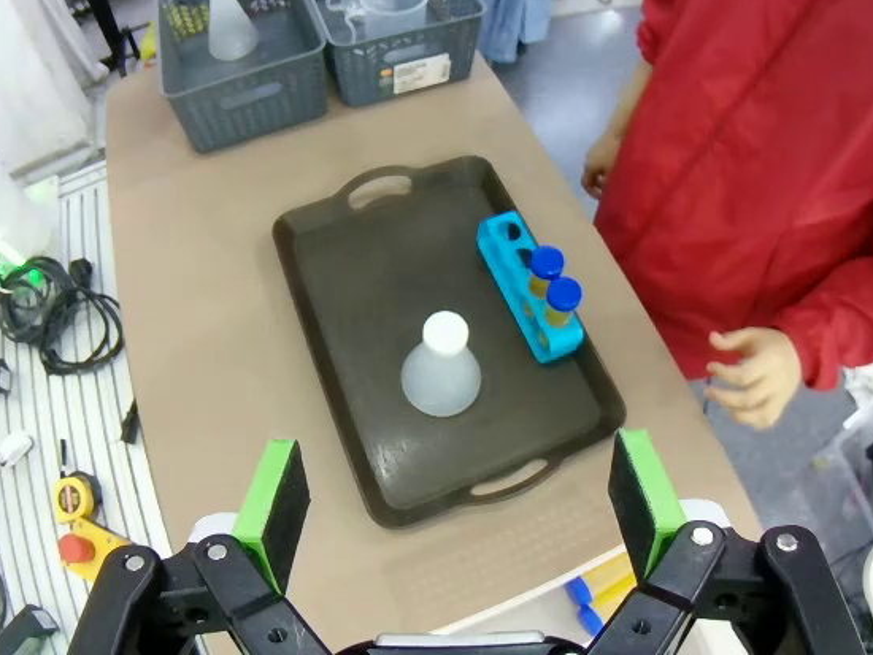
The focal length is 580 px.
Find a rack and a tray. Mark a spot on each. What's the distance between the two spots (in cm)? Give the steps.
Rack: at (507, 251), depth: about 62.3 cm
Tray: at (338, 291), depth: about 65.7 cm
Offset across the image: about 19.5 cm
Depth offset = 65.7 - 62.3 = 3.4 cm
Total distance = sqrt(offset across the image^2 + depth offset^2) = sqrt(19.5^2 + 3.4^2) = 19.8 cm
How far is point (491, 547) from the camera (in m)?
0.536
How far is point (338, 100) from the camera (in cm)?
80.6
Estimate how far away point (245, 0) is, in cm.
85.1
